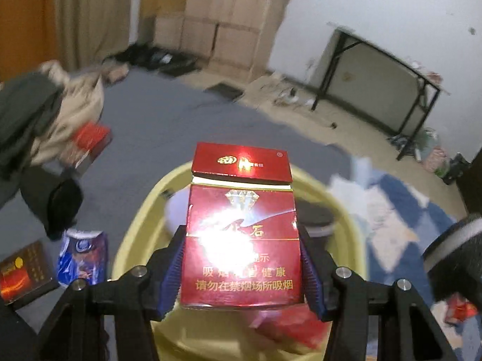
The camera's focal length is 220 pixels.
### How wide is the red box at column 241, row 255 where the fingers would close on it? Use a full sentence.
Edge to edge, the red box at column 241, row 255 spans 5.4 centimetres.

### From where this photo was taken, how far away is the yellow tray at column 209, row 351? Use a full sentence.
The estimated depth of the yellow tray at column 209, row 351 from the camera is 14.8 centimetres.

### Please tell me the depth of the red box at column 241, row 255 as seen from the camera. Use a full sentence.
From where the picture was taken, the red box at column 241, row 255 is about 9.5 centimetres away.

